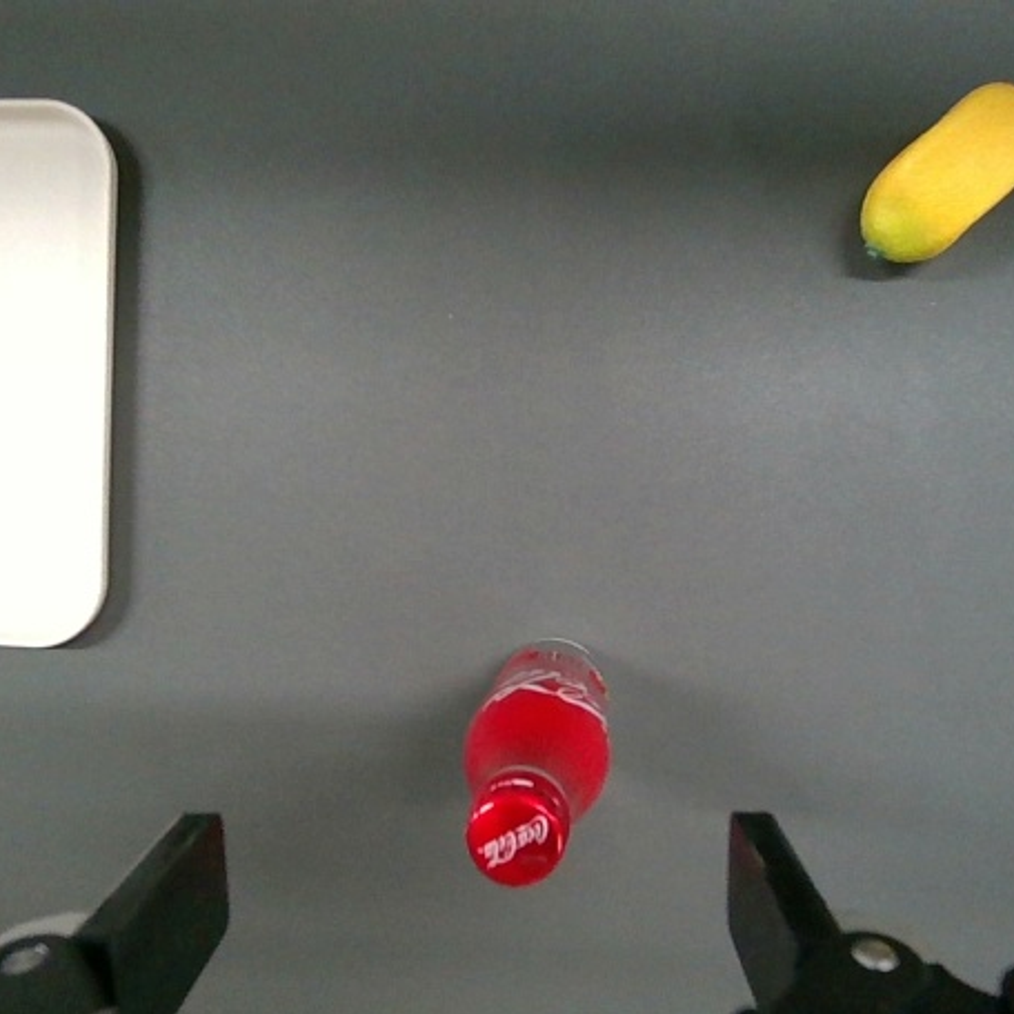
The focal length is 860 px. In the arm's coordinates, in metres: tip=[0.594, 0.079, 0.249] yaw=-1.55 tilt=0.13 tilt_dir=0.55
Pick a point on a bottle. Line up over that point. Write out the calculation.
Bottle: pixel (534, 768)
Where the gripper would land: (529, 669)
Offset right in the image ≈ 0.007 m
Offset up in the image ≈ -0.014 m
Image right, in the arm's axes = (cos(yaw), sin(yaw)) = (cos(-1.55), sin(-1.55)) = (0.021, -1.000)
Image up, in the arm's axes = (-sin(yaw), cos(yaw)) = (1.000, 0.021)
Move = offset right × image right + offset up × image up = 0.007 × (0.021, -1.000) + (-0.014) × (1.000, 0.021) = (-0.014, -0.007) m
New position = tip + move = (0.594, 0.079) + (-0.014, -0.007) = (0.580, 0.072) m
Length of the move = √((-0.014)² + (-0.007)²) = 0.016 m
Lined up to begin with (within 0.02 m)? 0.016 < 0.02, so yes
